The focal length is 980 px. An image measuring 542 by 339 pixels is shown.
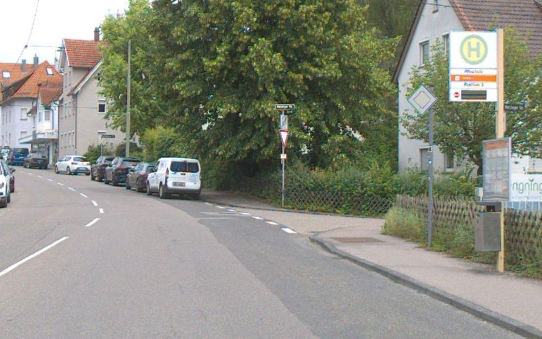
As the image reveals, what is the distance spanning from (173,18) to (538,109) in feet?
54.0

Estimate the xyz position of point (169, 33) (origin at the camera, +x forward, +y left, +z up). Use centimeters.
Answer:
(4558, 477, 610)

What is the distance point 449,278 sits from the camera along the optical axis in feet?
45.2

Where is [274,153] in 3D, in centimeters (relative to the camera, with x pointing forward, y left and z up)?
(4265, -12, 68)

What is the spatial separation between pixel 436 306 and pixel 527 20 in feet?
137

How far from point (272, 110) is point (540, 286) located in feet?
94.4

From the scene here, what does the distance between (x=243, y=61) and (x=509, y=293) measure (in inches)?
1209

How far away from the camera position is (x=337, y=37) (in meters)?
48.2

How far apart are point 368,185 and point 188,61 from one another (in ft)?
32.7

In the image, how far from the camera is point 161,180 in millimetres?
44061

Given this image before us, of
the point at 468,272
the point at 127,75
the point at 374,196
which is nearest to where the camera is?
the point at 468,272

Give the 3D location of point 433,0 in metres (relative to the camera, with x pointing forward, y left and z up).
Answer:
(52.67, -8.60, 8.58)

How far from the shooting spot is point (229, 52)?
42386 mm

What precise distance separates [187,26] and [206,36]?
1566 mm

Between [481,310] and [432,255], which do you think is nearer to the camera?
[481,310]

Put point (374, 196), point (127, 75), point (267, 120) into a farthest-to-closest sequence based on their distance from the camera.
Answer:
point (127, 75) > point (267, 120) > point (374, 196)

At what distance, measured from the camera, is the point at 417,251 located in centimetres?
1803

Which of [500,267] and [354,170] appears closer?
[500,267]

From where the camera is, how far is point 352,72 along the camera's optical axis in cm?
4568

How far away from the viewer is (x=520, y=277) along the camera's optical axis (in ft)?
45.9

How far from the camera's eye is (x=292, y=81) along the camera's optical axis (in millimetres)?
42676

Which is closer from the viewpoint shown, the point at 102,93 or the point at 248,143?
the point at 248,143

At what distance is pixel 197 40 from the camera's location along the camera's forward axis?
1689 inches
